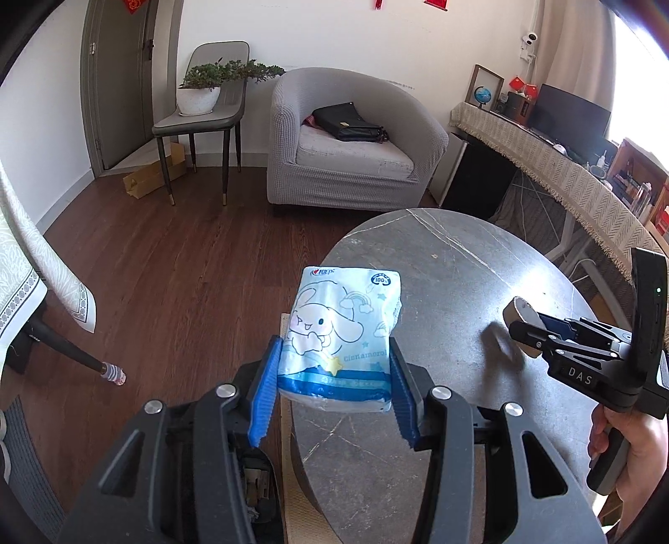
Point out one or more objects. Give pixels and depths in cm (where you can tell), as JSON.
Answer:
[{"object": "draped cloth", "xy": [42, 259]}, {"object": "wood floor", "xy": [167, 259], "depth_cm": 86.1}, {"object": "blue tissue pack", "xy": [343, 339], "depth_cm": 11.2}]

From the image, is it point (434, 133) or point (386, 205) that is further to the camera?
point (386, 205)

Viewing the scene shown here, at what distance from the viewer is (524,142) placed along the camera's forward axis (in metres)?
0.805

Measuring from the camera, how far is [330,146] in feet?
2.940

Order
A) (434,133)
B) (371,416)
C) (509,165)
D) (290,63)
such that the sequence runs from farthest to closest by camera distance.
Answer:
(509,165) > (290,63) > (434,133) > (371,416)

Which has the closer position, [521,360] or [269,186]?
[521,360]

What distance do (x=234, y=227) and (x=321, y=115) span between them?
66.9 cm

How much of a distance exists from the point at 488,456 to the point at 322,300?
10.0 centimetres

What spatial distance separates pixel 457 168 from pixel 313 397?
61.50 inches

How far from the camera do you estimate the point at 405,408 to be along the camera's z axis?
0.077 m

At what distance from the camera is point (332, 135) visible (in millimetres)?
1007

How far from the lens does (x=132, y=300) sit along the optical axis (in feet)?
2.318

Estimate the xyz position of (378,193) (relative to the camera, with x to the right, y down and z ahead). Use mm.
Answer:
(193, -347, 1021)

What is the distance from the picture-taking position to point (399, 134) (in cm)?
102.0

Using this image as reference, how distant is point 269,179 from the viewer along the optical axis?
0.951 metres

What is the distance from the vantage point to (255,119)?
123.5 cm

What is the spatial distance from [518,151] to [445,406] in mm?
1300

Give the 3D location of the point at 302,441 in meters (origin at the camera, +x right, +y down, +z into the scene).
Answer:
(-0.018, 0.096, 0.128)
